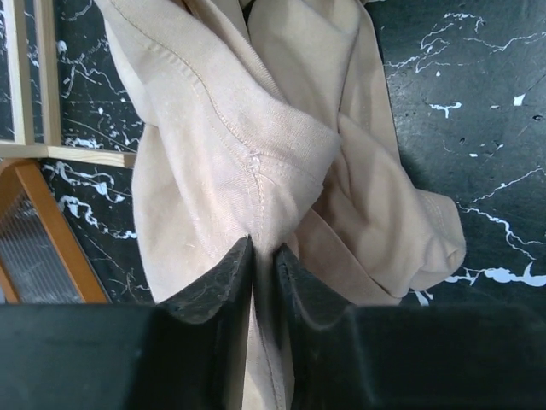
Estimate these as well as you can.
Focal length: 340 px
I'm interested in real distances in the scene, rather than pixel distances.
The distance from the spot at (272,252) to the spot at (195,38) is 103 mm.
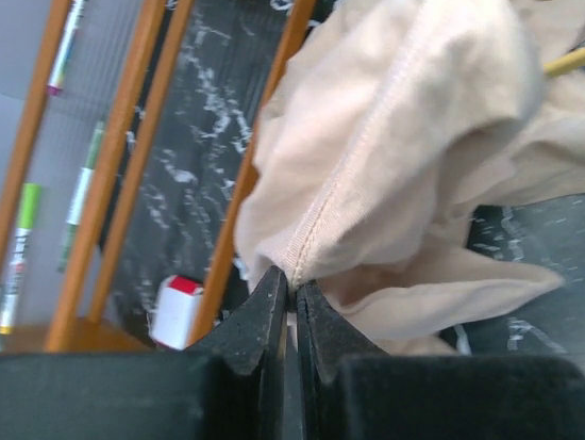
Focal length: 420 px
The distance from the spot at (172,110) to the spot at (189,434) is 538 mm.
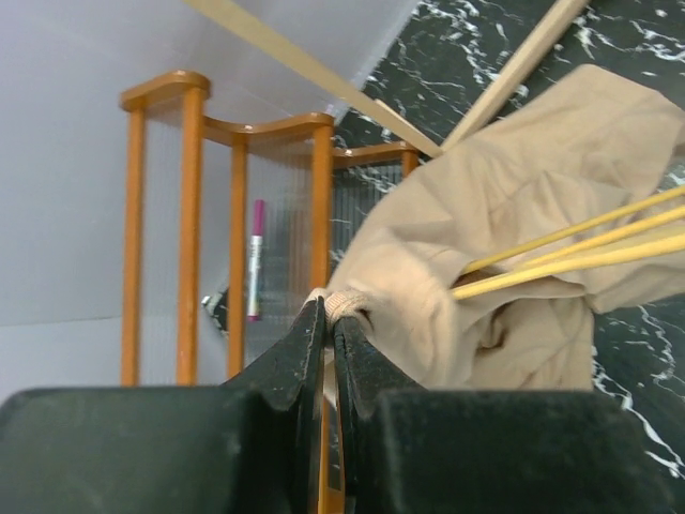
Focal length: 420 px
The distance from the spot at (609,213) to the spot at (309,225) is 277 mm.
